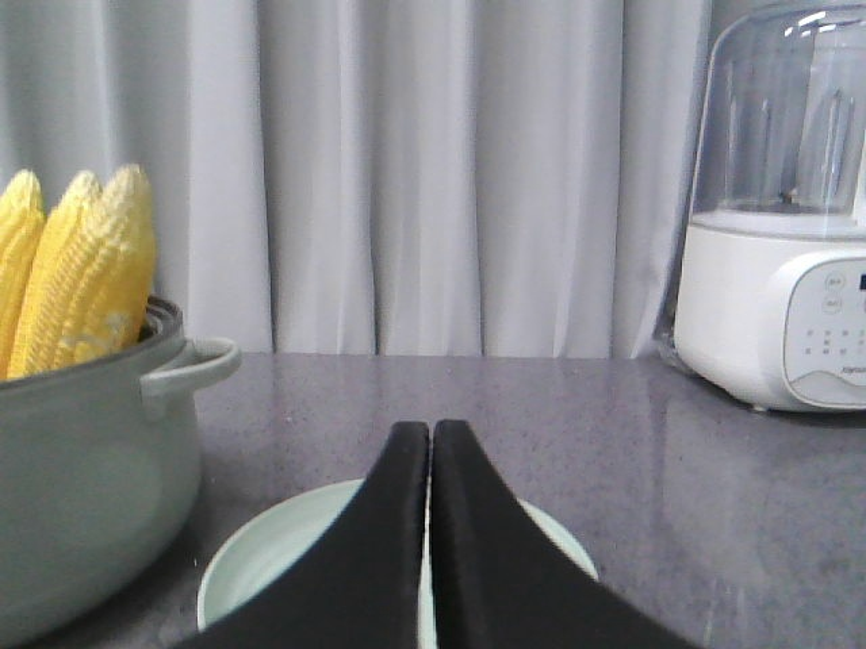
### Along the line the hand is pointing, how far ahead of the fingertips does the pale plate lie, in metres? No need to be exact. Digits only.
0.21

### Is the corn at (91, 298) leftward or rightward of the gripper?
left

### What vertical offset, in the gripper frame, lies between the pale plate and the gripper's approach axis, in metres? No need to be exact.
down 0.19

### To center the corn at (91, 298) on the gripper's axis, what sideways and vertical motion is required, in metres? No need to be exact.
left 0.17; down 0.05

